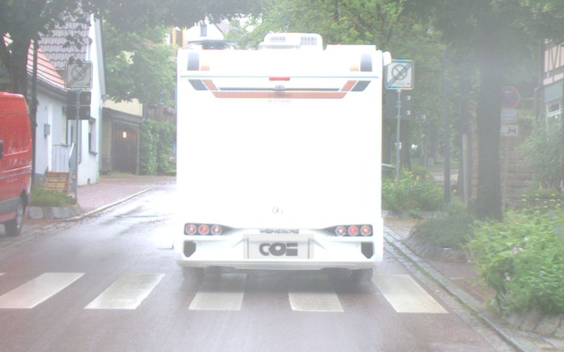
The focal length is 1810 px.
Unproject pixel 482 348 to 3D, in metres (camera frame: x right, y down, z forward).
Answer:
(1.62, 1.39, 14.71)

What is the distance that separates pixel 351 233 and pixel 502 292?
2.44 m

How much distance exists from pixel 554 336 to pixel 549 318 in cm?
52

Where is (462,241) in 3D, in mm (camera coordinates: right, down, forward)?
(2524, 904, 25400)

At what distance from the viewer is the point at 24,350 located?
13.9 meters

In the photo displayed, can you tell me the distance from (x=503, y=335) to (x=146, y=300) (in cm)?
441

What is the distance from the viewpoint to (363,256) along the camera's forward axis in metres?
18.9

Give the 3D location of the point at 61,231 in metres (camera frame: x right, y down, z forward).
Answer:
(-3.92, 0.98, 32.19)

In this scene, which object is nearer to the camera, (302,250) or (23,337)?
(23,337)

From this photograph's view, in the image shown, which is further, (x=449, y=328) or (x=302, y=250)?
(x=302, y=250)

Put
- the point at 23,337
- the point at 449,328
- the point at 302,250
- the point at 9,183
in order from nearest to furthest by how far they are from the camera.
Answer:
the point at 23,337 → the point at 449,328 → the point at 302,250 → the point at 9,183

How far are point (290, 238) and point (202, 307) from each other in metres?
1.16

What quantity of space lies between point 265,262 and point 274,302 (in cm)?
42

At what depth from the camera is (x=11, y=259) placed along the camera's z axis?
2459 centimetres

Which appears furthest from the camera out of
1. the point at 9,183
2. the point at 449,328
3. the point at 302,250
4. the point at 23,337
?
the point at 9,183

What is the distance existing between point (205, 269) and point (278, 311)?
0.87m

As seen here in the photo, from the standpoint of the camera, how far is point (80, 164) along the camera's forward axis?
182 feet

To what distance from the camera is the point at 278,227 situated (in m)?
18.9

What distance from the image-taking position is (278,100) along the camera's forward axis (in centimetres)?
1896

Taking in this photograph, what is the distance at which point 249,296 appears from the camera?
18982mm

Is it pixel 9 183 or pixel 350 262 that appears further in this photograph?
pixel 9 183

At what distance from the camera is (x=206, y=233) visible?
18856mm

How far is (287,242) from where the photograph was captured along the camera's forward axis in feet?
62.2
